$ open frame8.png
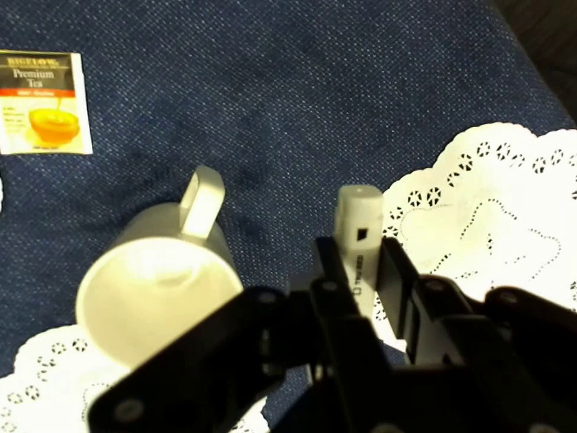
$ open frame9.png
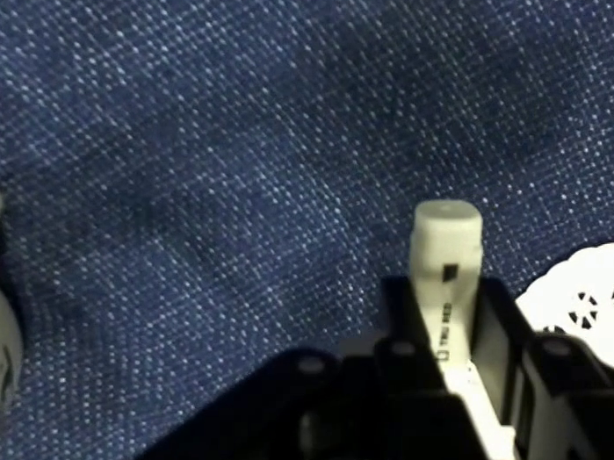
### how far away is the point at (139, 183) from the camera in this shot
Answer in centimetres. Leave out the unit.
21.4

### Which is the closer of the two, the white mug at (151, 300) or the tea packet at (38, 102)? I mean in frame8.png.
tea packet

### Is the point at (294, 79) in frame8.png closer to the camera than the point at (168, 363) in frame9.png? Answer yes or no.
no

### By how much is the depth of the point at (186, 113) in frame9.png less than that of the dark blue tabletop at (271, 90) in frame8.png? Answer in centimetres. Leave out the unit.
10.2

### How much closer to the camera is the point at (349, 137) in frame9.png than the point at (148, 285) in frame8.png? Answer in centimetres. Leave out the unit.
10.9

